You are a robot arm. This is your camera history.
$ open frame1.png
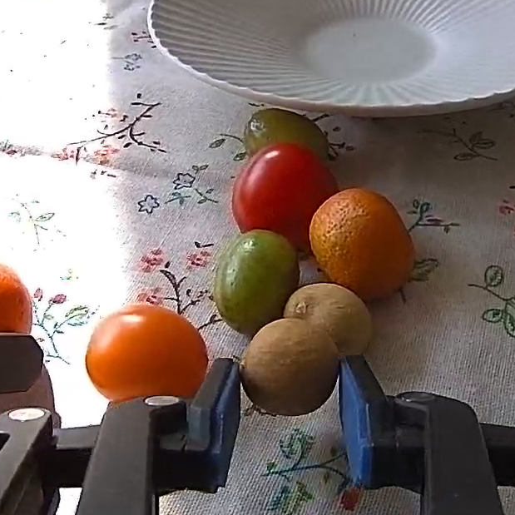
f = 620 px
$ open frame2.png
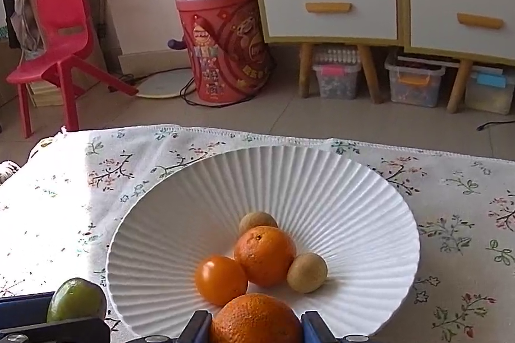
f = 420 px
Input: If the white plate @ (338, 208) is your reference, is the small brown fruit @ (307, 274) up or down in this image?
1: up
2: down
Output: 2
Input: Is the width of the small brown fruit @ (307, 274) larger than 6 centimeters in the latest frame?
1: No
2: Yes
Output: 1
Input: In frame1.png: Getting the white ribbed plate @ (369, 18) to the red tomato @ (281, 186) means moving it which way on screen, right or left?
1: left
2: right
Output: 1
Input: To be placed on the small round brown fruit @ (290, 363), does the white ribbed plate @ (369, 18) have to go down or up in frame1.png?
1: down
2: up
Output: 1
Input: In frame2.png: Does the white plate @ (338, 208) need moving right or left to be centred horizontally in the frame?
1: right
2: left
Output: 2
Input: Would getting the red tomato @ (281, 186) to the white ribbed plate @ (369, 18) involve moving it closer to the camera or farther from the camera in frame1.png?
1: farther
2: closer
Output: 1
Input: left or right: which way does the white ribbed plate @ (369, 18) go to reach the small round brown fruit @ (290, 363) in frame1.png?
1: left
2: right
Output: 1
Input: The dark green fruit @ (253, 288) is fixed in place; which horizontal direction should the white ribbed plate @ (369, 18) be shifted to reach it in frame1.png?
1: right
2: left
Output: 2
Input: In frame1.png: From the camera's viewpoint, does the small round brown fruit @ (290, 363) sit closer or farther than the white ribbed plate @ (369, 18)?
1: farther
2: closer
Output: 2
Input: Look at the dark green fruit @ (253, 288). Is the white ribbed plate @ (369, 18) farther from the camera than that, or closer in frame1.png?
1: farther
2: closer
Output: 1
